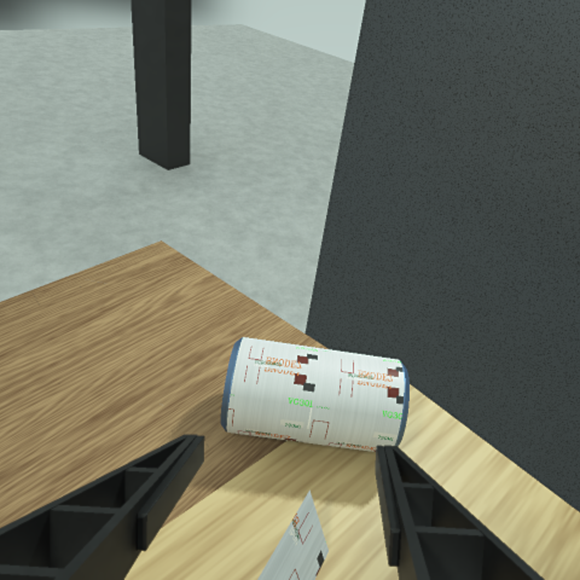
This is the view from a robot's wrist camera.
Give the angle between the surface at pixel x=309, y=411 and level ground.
~62 deg.
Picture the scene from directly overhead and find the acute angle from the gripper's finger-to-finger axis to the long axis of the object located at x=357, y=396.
~1 deg.
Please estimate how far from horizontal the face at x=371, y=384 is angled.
~22 deg.
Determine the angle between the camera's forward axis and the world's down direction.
~54 deg.
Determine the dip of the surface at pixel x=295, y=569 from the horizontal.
~66 deg.
